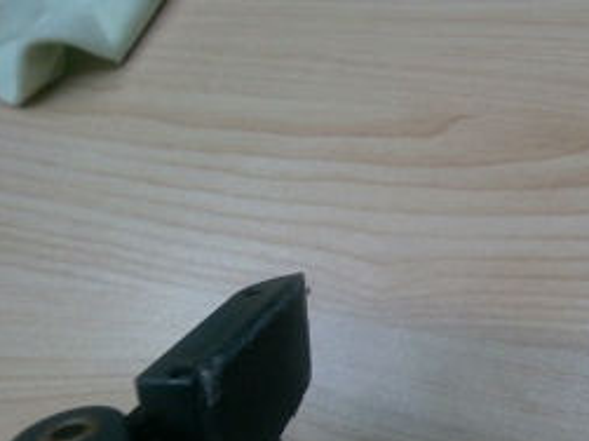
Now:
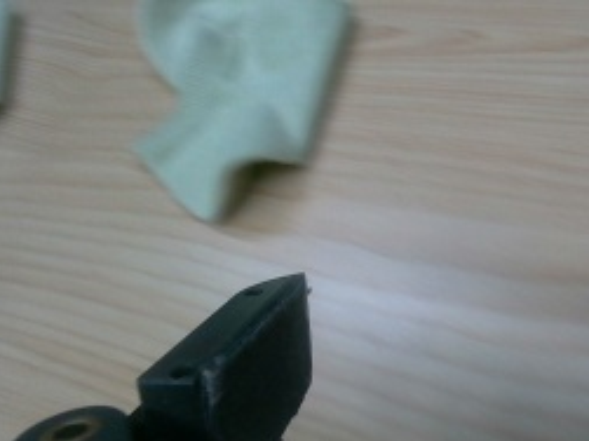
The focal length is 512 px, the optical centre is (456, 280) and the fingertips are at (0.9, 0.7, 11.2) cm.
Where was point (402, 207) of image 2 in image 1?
[208, 93]
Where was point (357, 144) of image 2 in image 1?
[178, 51]
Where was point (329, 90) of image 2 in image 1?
[157, 12]
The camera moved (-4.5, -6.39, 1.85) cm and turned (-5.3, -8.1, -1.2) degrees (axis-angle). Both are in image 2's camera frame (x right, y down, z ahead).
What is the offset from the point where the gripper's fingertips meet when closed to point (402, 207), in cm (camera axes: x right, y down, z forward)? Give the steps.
Match in image 1: (208, 93)
Lens distortion: small
With the camera's turn undone = (208, 93) rotated by (5.3, 8.1, 1.2) degrees = (289, 45)
Shift in y = 45 − 207 = -162 px
Pixels from centre = 45 − 280 = -235 px
Depth = (focal length × move down − pixels from centre × move ahead) / shift = (512 × (-6.39) − (-235) × 1.85) / (-162) = (-3271.68 − (-434.75)) / (-162) = -2836.93 / (-162) = 17.5 cm
Right of the camera = (x − centre x) × depth / focal length = (402 − 456) × 17.5 / 512 = -1.8 cm
Down from the camera = (y − centre y) × depth / focal length = (207 − 280) × 17.5 / 512 = -2.5 cm
Offset = (right, down, depth) − fingertips = (-1.8, -2.5, 17.5) − (0.9, 0.7, 11.2) = (-2.7, -3.2, 6.3) cm
Between the fingers? no
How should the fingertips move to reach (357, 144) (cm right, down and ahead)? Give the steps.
Match in image 1: (178, 51)
Lens distortion: small
With the camera's turn undone = (178, 51) rotated by (5.3, 8.1, 1.2) degrees = (261, 4)
Shift in y = 4 − 144 = -140 px
Pixels from centre = 4 − 280 = -276 px
Depth = (focal length × move down − pixels from centre × move ahead) / shift = (512 × (-6.39) − (-276) × 1.85) / (-140) = (-3271.68 − (-510.6)) / (-140) = -2761.08 / (-140) = 19.7 cm
Right of the camera = (x − centre x) × depth / focal length = (357 − 456) × 19.7 / 512 = -3.8 cm
Down from the camera = (y − centre y) × depth / focal length = (144 − 280) × 19.7 / 512 = -5.2 cm
Offset = (right, down, depth) − fingertips = (-3.8, -5.2, 19.7) − (0.9, 0.7, 11.2) = (-4.7, -5.9, 8.5) cm
Between the fingers? no
